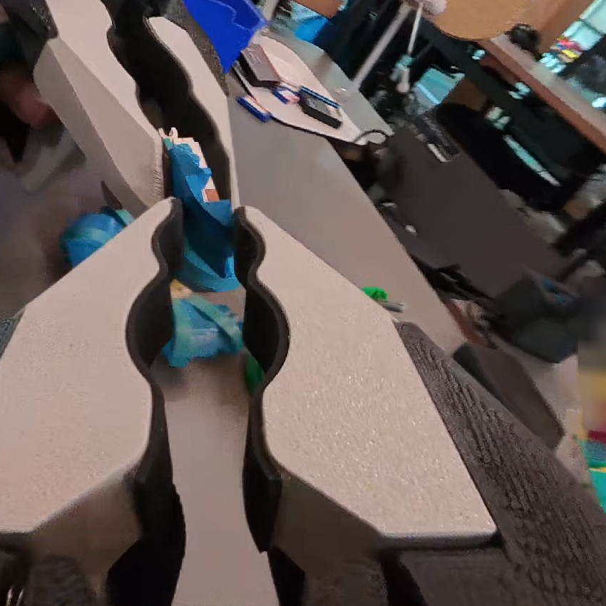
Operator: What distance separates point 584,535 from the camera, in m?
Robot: ~0.072 metres
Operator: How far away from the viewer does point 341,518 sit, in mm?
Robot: ~70 millimetres
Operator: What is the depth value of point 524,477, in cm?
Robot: ~7.7 centimetres
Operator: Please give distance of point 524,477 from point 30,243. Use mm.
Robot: ~263 millimetres
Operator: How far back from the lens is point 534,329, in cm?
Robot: ~51.7 centimetres
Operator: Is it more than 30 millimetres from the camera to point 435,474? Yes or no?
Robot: yes
